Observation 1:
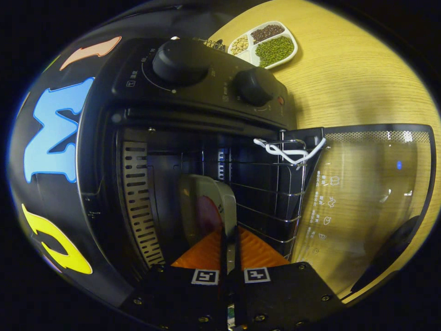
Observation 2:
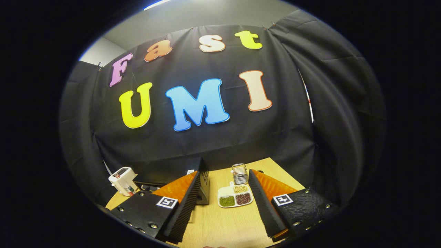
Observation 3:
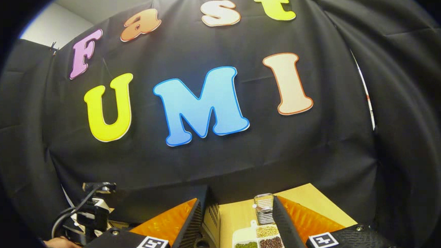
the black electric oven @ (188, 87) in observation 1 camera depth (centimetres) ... 7.3
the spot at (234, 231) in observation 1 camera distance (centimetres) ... 12.6
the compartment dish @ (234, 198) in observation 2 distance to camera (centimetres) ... 38.0
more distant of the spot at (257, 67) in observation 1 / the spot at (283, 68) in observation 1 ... spot at (283, 68) in observation 1
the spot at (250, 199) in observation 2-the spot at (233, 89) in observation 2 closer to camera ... spot at (250, 199) in observation 2
